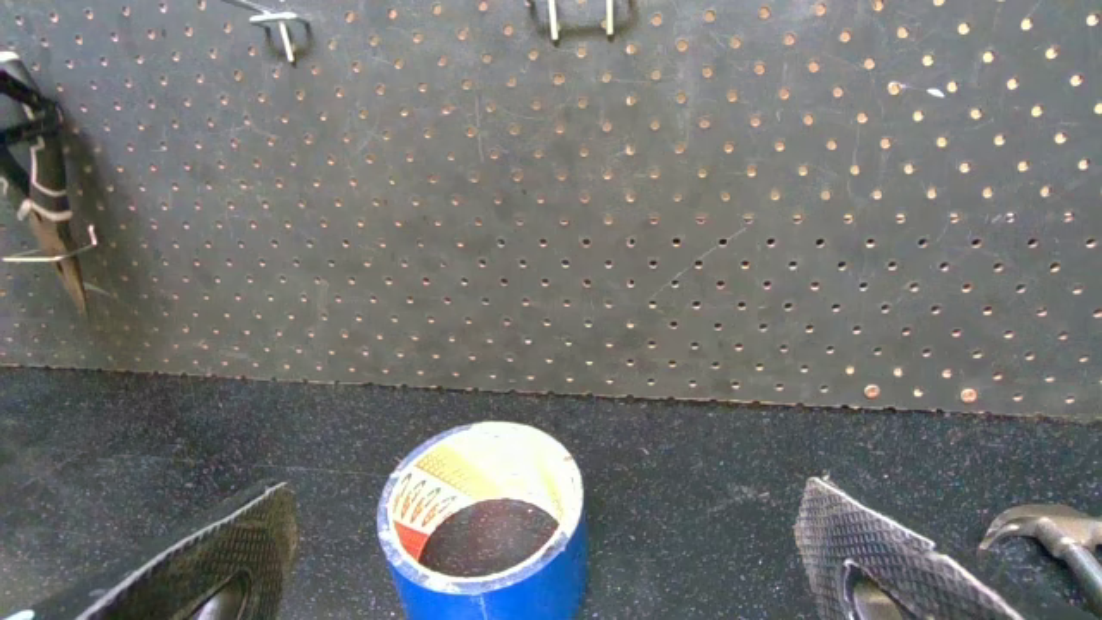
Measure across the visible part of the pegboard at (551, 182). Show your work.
Actual size: about 20.8 cm
Edge pixels: (551, 42), (551, 390)
Size in pixels = 390 - 42 = 348 px
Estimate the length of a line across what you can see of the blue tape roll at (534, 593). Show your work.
Actual size: about 8.2 cm
Edge pixels: (377, 520), (584, 520)
Size in pixels = 584 - 377 = 207 px
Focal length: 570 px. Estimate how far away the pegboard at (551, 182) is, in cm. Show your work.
Distance from the camera = focal length * actual size / size in pixels = 570 * 20.8 / 348 = 34.1 cm
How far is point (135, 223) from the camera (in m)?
0.387
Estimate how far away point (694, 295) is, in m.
0.334
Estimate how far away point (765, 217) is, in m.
0.312
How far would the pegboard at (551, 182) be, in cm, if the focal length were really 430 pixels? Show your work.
Distance from the camera = focal length * actual size / size in pixels = 430 * 20.8 / 348 = 25.7 cm
